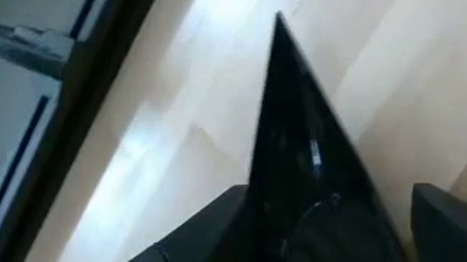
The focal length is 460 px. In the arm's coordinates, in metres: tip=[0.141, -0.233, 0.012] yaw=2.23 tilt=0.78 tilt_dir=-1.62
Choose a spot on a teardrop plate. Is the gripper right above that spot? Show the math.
Teardrop plate: pixel (323, 261)
Spot straight below the gripper: (370, 204)
Error right in the picture ≈ -0.014 m
Error up in the picture ≈ -0.016 m
Picture right, in the arm's axes = (cos(yaw), sin(yaw)) = (cos(2.23), sin(2.23)) = (-0.612, 0.790)
Picture up, in the arm's axes = (-sin(yaw), cos(yaw)) = (-0.790, -0.612)
Move = error right × picture right + error up × picture up = -0.014 × (-0.612, 0.790) + (-0.016) × (-0.790, -0.612) = (0.021, -0.001) m
Goal = tip + move = (0.141, -0.233) + (0.021, -0.001) = (0.162, -0.234) m
Distance to move = √(0.021² + (-0.001)²) = 0.021 m
Lined up (within 0.02 m)? 0.021 ≥ 0.02, so no
